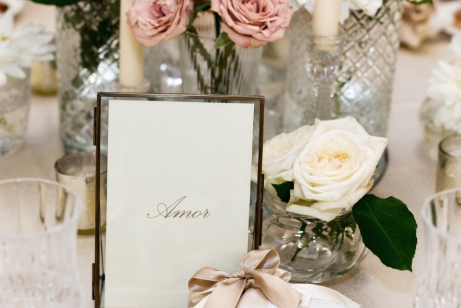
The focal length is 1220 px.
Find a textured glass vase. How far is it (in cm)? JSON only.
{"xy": [352, 74], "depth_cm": 126.1}
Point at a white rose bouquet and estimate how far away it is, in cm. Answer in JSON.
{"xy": [339, 185], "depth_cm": 100.6}
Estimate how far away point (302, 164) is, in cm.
102.7
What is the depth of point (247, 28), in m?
1.060
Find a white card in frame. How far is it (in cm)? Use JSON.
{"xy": [176, 195], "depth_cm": 101.5}
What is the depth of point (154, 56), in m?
1.279
